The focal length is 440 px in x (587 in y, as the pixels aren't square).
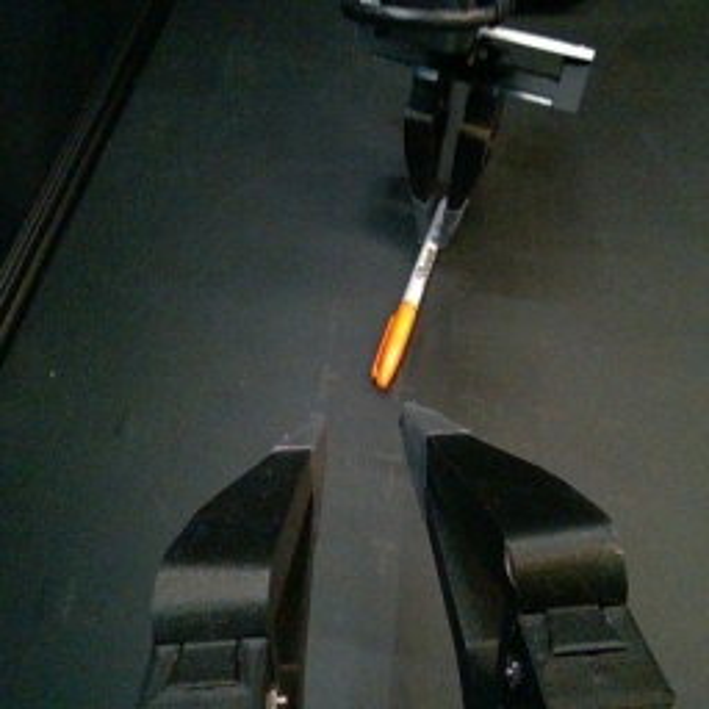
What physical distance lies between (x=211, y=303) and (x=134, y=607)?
0.158 m

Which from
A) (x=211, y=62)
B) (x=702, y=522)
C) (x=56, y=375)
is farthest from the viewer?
(x=211, y=62)

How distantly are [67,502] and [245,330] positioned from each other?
140 millimetres

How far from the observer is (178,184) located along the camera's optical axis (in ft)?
1.213

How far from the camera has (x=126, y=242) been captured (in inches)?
13.86

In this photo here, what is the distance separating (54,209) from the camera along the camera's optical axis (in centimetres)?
37.1

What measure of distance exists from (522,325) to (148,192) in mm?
314

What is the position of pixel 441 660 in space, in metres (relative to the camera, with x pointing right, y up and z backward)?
(0.047, -0.121, -0.231)

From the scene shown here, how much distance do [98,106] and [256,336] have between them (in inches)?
10.54

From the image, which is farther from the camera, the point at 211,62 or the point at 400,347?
the point at 211,62

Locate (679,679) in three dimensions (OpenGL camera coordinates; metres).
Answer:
(0.162, -0.119, -0.214)

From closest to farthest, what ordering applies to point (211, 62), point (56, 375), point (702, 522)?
1. point (702, 522)
2. point (56, 375)
3. point (211, 62)

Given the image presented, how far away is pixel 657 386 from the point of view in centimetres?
26.6

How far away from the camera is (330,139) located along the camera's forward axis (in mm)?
372

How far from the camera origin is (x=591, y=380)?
0.893ft

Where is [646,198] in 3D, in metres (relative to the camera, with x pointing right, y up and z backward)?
(0.218, 0.090, -0.319)

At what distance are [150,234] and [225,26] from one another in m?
0.212

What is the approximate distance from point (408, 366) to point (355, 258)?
76mm

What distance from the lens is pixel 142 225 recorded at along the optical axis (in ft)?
1.171

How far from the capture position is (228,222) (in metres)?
0.348

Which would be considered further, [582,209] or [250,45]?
[250,45]

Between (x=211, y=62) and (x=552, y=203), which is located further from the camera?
(x=211, y=62)

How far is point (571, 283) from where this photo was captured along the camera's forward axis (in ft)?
0.980
